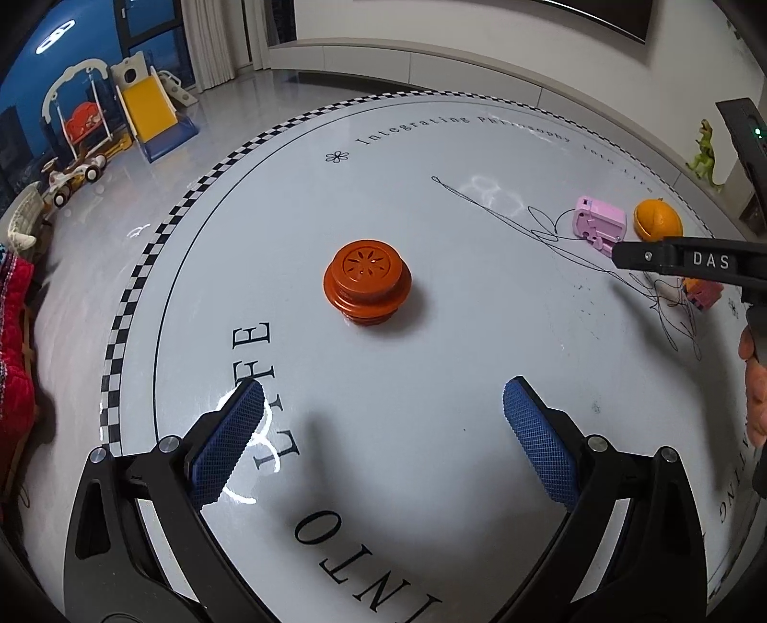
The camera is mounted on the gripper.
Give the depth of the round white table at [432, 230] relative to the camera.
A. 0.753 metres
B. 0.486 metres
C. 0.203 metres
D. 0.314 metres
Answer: C
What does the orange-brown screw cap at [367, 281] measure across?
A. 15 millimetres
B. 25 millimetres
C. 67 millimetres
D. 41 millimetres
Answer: D
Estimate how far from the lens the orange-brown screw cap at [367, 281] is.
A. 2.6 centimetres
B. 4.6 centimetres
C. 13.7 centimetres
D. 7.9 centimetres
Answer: C
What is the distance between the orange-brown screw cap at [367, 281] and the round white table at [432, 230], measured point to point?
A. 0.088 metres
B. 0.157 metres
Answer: A
